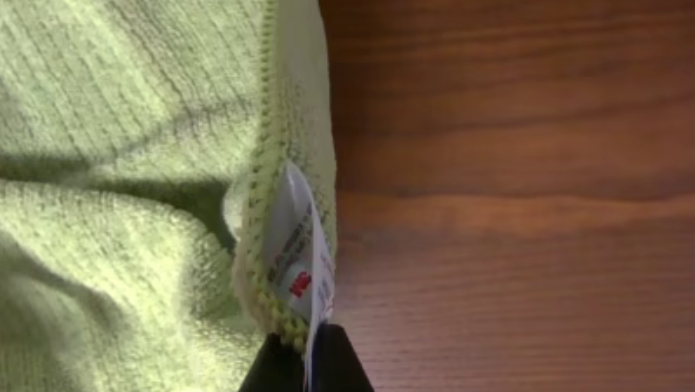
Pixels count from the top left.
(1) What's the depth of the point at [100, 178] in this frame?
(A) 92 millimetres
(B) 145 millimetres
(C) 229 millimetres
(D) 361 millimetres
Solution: C
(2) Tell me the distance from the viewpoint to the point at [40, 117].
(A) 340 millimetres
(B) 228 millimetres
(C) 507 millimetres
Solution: B
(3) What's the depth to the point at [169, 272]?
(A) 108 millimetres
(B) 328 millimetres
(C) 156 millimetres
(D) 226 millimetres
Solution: D
